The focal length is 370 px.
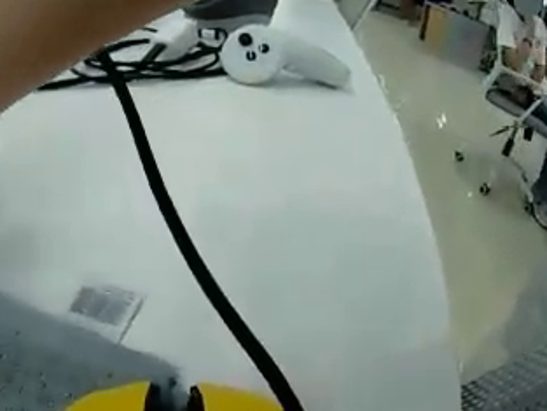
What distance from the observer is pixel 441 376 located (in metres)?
0.14

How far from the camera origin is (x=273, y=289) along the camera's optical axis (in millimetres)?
166

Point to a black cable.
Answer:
(166, 212)

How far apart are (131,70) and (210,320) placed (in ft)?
0.95

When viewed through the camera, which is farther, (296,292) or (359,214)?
(359,214)

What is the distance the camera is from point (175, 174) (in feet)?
0.73

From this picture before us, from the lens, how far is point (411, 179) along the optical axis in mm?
264

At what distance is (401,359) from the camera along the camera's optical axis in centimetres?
14.6

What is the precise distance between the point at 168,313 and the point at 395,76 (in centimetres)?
370.3

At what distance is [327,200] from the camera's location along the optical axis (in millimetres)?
227

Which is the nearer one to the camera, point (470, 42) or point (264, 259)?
point (264, 259)

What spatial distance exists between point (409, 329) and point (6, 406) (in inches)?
6.81

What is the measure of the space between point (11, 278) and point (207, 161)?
0.14 m

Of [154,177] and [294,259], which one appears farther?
[154,177]

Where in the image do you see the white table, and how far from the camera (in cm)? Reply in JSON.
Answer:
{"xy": [306, 195], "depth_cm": 22.7}

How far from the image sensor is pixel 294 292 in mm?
166

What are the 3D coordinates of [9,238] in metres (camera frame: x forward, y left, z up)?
(0.157, 0.135, -0.017)

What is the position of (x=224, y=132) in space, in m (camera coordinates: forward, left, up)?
(0.276, 0.036, 0.056)

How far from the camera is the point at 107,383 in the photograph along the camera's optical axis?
0.11 metres
